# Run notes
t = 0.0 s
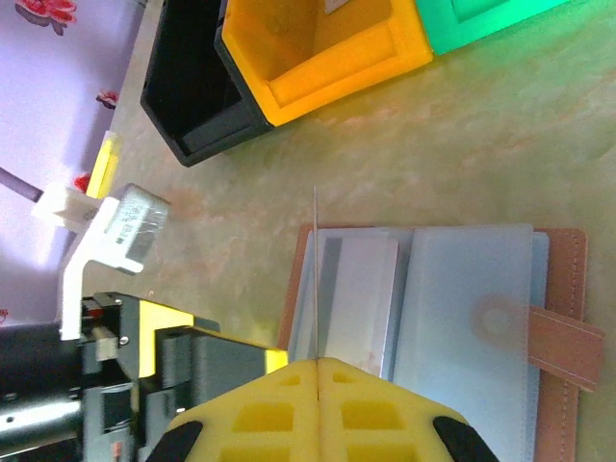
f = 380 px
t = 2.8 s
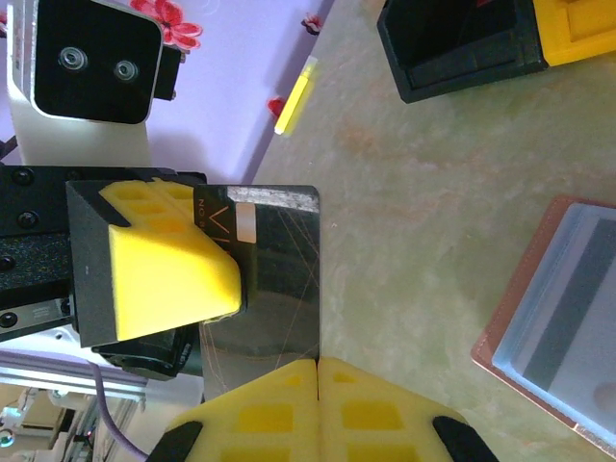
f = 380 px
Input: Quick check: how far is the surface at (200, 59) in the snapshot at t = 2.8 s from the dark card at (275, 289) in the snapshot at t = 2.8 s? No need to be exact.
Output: 27 inches.
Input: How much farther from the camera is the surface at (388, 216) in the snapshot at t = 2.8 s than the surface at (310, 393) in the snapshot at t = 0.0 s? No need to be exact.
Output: 10 inches.
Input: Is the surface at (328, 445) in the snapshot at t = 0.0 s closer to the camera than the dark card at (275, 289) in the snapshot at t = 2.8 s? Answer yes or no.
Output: Yes.
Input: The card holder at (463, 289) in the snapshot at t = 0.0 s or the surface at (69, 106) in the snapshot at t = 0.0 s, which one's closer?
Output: The card holder at (463, 289) in the snapshot at t = 0.0 s.
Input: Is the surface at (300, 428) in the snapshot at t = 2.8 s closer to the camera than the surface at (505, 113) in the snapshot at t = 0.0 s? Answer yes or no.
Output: Yes.
